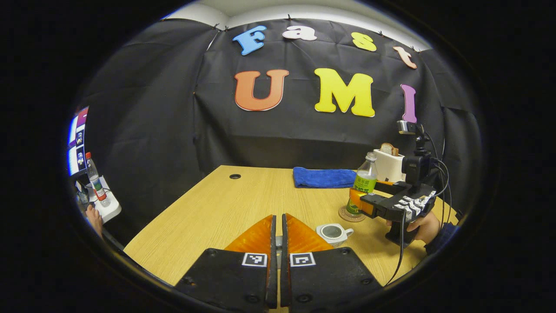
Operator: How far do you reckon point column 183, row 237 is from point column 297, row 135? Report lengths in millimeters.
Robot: about 652 millimeters
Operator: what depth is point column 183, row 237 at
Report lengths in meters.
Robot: about 0.215 meters
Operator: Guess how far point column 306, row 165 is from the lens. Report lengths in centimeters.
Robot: about 71.2 centimeters
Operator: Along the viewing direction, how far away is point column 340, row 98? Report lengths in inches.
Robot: about 23.7 inches
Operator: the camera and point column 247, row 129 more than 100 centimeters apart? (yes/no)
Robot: no
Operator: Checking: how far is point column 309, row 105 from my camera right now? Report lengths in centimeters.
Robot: about 64.2 centimeters
